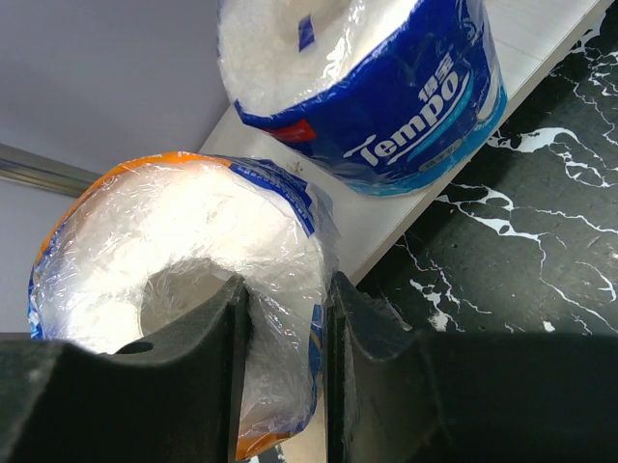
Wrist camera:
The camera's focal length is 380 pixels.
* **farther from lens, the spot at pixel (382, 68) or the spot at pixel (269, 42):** the spot at pixel (269, 42)
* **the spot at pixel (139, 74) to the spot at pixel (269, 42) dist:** 18.2 centimeters
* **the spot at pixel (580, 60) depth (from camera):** 24.6 centimeters
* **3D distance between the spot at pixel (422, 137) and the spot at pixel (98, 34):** 23.3 centimeters
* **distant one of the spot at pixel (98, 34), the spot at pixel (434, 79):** the spot at pixel (98, 34)
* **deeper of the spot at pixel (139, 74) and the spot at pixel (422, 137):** the spot at pixel (139, 74)
